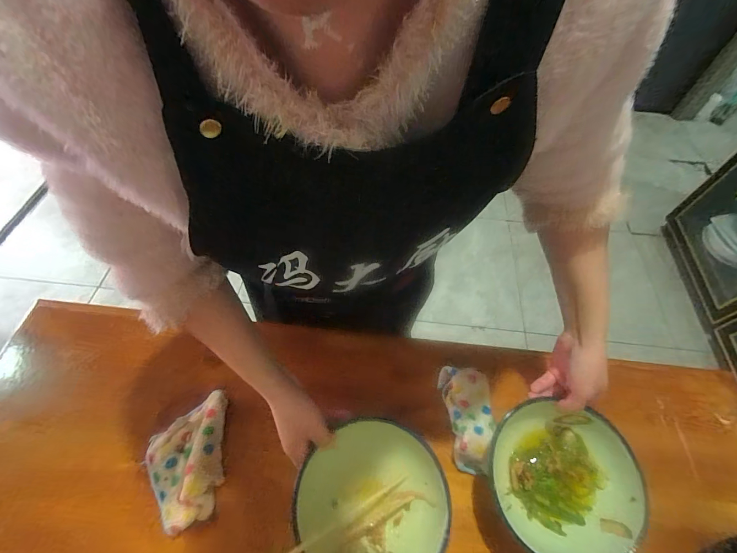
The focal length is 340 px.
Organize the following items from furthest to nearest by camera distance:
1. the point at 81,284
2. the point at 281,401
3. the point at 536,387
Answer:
the point at 81,284 > the point at 536,387 > the point at 281,401

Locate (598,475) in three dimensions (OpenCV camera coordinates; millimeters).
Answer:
(287, 249, 424)

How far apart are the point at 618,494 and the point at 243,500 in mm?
478

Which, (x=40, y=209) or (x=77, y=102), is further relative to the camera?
(x=40, y=209)

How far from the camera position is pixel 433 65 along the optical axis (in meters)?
0.166

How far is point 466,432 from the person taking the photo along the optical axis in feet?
1.489

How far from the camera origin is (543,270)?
1.423 metres

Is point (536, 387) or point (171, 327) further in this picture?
point (536, 387)

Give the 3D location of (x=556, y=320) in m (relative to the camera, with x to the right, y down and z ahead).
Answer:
(0.708, 0.165, 1.278)

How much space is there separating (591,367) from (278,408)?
368mm

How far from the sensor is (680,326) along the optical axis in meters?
1.363

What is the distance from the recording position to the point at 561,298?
42.5cm

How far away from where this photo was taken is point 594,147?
29.3cm

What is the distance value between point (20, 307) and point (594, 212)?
6.286 ft

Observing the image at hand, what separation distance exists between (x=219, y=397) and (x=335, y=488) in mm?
207

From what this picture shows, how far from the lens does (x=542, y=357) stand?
573 millimetres

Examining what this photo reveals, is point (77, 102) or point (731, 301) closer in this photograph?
point (77, 102)

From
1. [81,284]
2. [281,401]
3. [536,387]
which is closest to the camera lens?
[281,401]

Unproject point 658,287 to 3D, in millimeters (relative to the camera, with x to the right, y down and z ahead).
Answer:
(1285, 50, 1505)

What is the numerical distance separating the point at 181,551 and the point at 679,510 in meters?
0.658

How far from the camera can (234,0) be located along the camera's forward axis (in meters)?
0.150

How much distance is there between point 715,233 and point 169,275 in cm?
196.5

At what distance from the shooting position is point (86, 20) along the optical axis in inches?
5.98
